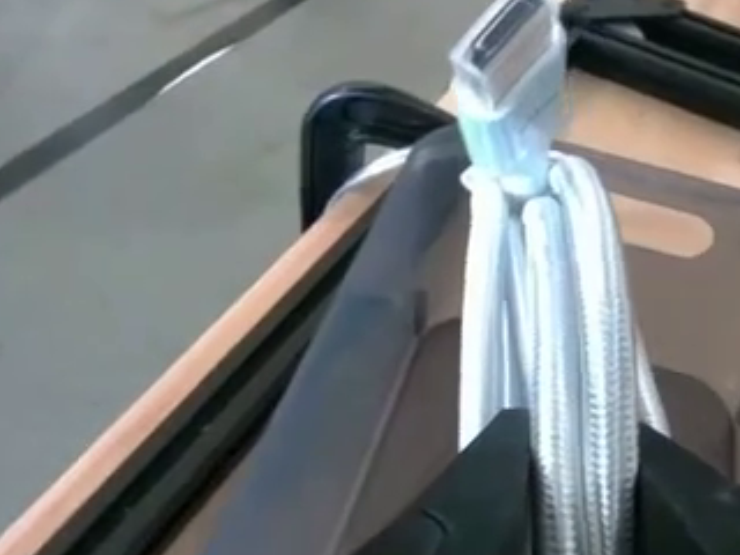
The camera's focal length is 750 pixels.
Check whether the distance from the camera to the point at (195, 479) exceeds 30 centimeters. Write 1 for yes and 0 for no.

0

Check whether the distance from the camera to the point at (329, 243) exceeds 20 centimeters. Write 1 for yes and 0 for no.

1

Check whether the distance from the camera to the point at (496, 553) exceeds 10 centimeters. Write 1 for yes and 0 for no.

0

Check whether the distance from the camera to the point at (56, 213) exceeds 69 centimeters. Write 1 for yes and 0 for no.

1

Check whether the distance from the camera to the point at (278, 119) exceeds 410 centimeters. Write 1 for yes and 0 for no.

0

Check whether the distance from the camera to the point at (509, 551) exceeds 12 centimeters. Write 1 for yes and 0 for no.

0

